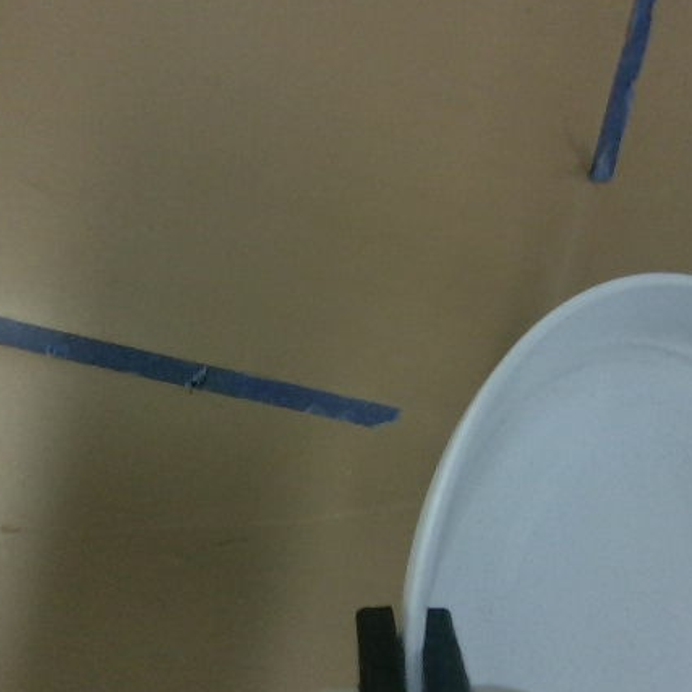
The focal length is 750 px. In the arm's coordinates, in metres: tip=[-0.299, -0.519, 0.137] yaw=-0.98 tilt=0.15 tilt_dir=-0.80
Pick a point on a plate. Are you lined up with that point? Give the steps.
Plate: at (636, 542)
Where the gripper would land: (324, 506)
Offset right in the picture ≈ 0.068 m
Offset up in the picture ≈ 0.013 m, after correcting for the viewing angle (in raw pixels, the point is below the landing spot)
Picture right, in the arm's axes = (cos(yaw), sin(yaw)) = (cos(-0.98), sin(-0.98)) = (0.557, -0.830)
Picture up, in the arm's axes = (-sin(yaw), cos(yaw)) = (0.830, 0.557)
Move = offset right × picture right + offset up × picture up = 0.068 × (0.557, -0.830) + 0.013 × (0.830, 0.557) = (0.049, -0.049) m
Target = tip + move = (-0.299, -0.519) + (0.049, -0.049) = (-0.250, -0.568) m
Length of the move = √(0.049² + (-0.049)²) = 0.069 m
Lined up (within 0.02 m)? 0.069 ≥ 0.02, so no
